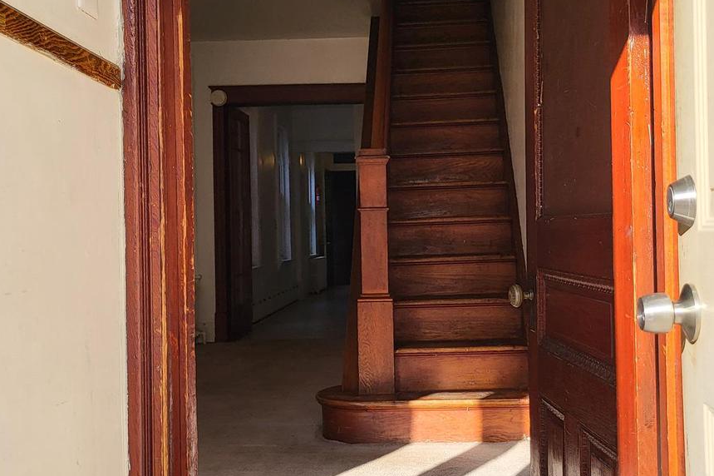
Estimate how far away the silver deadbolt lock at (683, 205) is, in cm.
107.1
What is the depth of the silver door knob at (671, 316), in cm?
107.1
